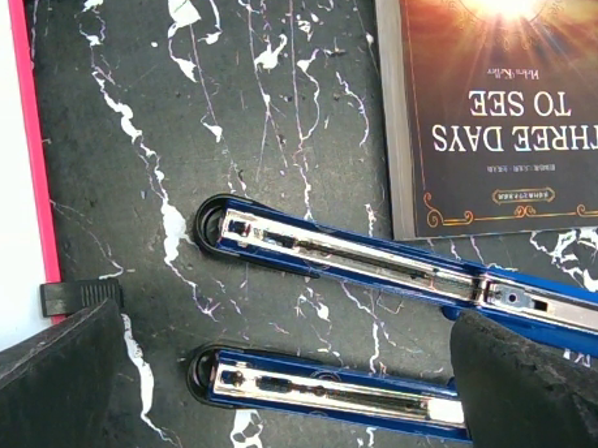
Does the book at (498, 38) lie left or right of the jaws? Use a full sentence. The book at (498, 38) is positioned to the gripper's right.
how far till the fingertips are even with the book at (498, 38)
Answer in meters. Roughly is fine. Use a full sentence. Ignoring sideways offset, the book at (498, 38) is ahead of the fingertips along the gripper's axis by 0.20 meters.
